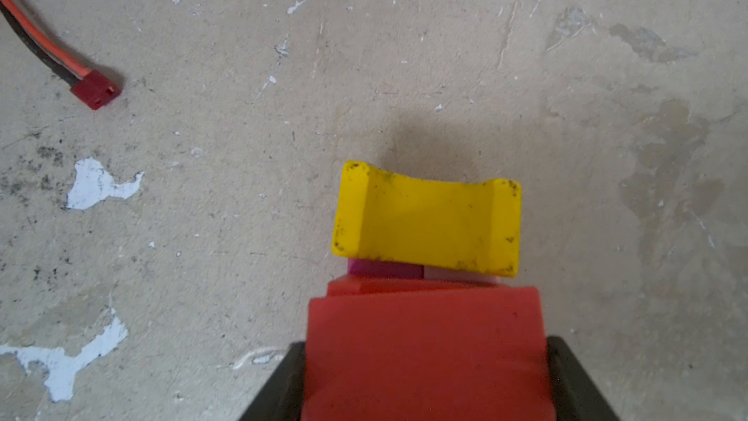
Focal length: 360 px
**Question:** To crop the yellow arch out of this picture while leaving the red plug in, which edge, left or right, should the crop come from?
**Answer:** Right

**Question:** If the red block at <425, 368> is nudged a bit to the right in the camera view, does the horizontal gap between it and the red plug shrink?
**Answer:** No

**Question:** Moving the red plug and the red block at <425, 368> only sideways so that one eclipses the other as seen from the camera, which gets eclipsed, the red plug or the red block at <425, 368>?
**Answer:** The red plug

